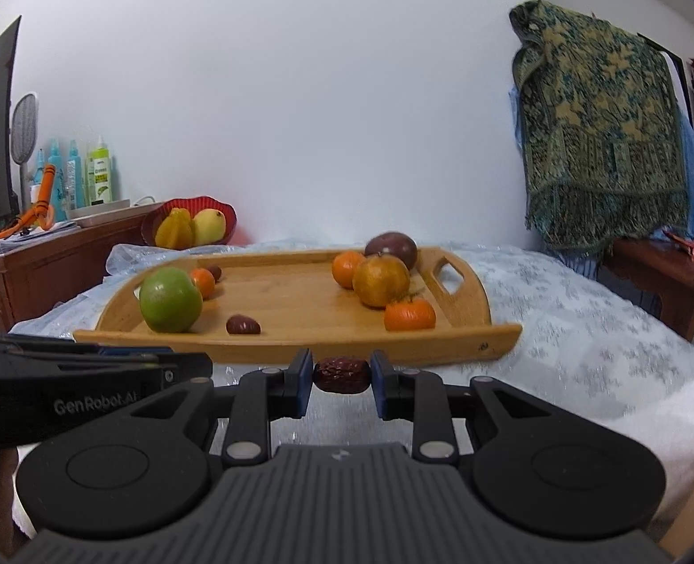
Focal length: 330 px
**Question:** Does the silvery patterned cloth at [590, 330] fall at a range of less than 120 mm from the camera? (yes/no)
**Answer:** No

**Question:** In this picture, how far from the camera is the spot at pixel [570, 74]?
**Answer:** 508 mm

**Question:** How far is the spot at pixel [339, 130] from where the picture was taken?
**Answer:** 704 mm

